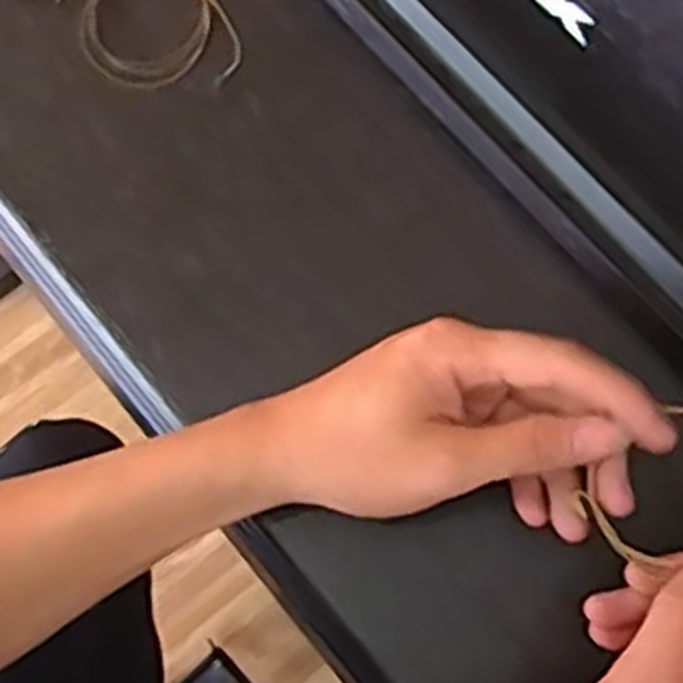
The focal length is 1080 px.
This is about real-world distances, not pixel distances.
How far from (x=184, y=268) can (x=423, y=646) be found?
195mm

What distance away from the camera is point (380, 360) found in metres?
0.399

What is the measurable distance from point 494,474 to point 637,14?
0.176 m

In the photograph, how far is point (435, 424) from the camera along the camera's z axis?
38.5cm

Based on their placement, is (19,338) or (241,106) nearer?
(241,106)

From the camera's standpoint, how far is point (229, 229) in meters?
0.483

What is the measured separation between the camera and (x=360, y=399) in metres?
0.395

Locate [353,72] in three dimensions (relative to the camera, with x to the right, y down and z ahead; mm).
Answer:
(5, -118, 483)

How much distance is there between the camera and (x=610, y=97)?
17.83 inches

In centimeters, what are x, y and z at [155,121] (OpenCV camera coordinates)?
(-8.5, -10.1, 49.6)

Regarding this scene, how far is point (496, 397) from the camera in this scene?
1.367ft

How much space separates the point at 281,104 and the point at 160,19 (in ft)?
0.238

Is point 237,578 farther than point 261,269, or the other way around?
point 237,578

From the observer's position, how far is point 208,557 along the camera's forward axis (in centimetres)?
115.3

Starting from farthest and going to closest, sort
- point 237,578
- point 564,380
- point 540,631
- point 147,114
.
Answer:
1. point 237,578
2. point 147,114
3. point 540,631
4. point 564,380

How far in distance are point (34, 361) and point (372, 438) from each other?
2.998ft

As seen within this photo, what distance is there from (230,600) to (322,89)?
0.773 metres

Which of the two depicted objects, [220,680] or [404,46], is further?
[220,680]

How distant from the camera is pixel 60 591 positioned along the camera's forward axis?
0.406 meters

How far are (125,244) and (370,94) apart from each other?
12.8 cm

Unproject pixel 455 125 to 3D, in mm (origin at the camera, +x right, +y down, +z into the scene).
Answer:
(48, -91, 464)

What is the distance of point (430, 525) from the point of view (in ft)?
1.503

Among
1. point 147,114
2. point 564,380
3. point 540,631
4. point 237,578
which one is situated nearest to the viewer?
point 564,380
